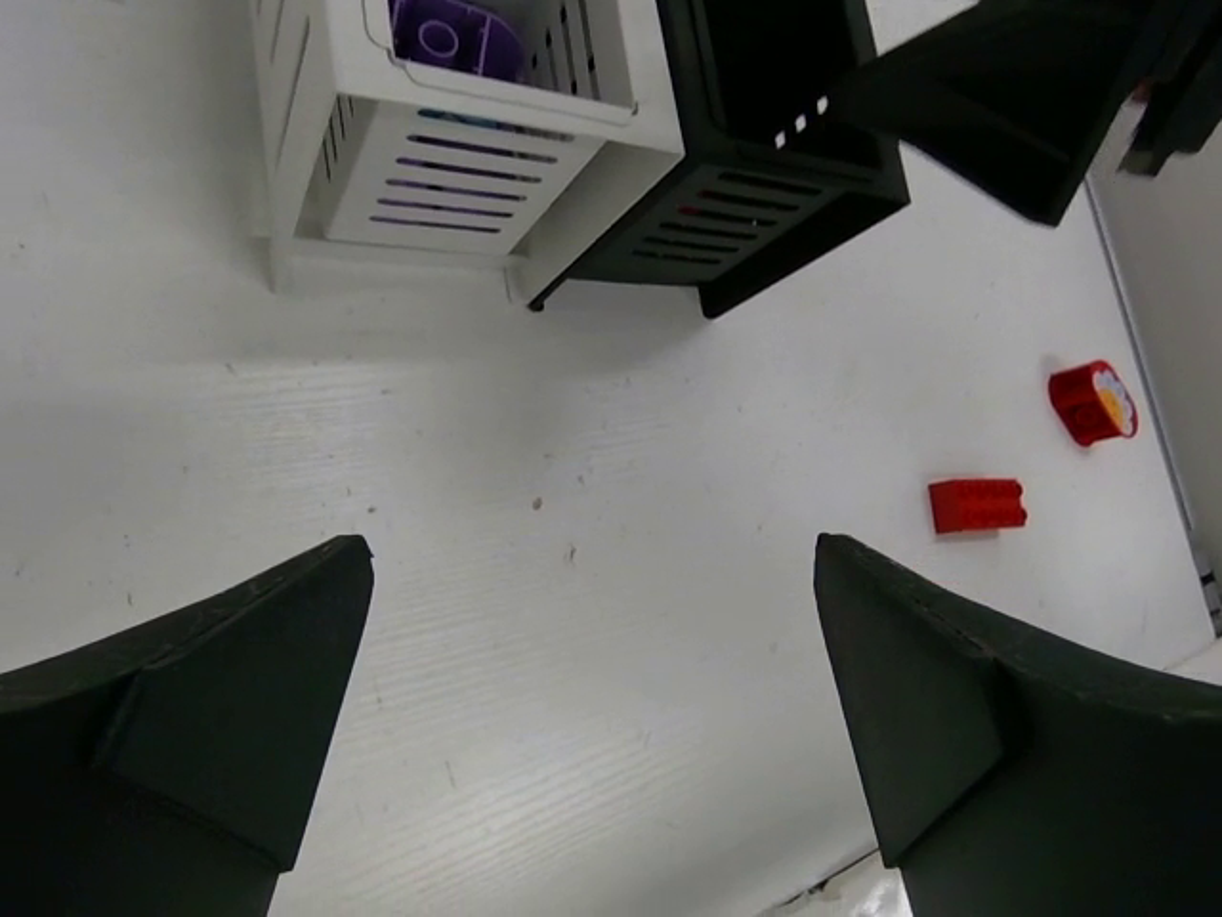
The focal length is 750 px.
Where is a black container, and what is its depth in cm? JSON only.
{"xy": [778, 182], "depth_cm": 27.4}
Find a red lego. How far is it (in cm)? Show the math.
Location: (982, 505)
Edge pixels: (976, 480), (980, 529)
Apparent size = √((980 - 976)² + (529 - 480)²) = 49 px
Real size ≈ 3.0 cm
Distance from the camera = focal length × real size / apparent size = 750 × 3.0 / 49 = 45.9 cm
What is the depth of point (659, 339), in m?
0.378
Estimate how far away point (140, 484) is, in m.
0.255
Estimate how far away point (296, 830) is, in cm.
11.8
